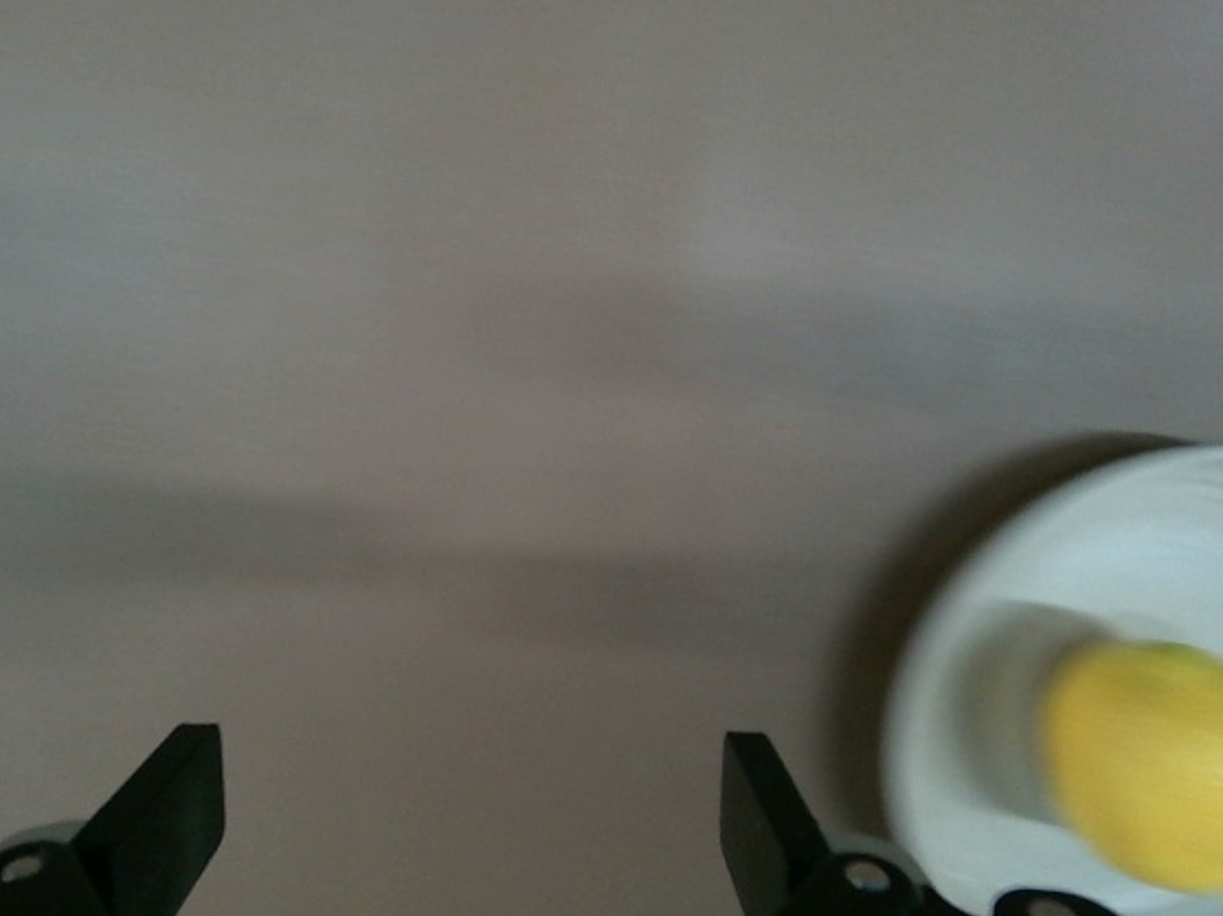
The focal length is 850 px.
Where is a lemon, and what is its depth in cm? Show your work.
Position in the image: (1127, 710)
Opposite edges: (1130, 644), (1130, 875)
Size in the image = 875 - 644 = 231 px
Actual size ≈ 6.6 cm
Depth = focal length * actual size / size in the image = 850 * 6.6 / 231 = 24.3 cm
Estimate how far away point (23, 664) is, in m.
0.275
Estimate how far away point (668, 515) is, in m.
0.280
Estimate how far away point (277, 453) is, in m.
0.268
